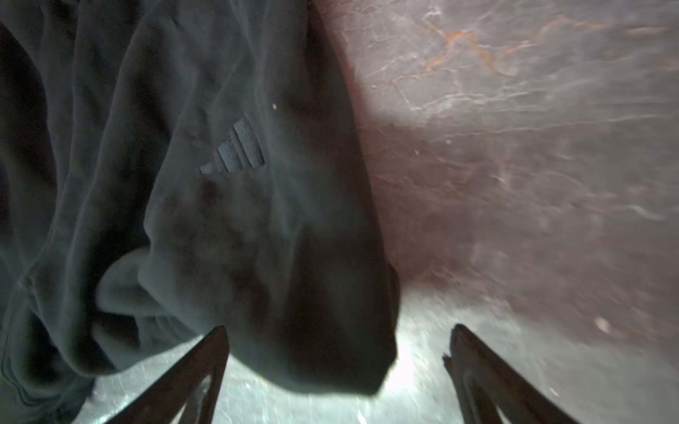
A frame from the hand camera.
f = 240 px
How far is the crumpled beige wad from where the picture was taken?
No crumpled beige wad in view

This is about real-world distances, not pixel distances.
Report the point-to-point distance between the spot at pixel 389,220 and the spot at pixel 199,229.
4.6 inches

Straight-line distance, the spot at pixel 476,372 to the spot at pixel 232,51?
8.4 inches

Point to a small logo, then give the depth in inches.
235,150, 6.2 inches

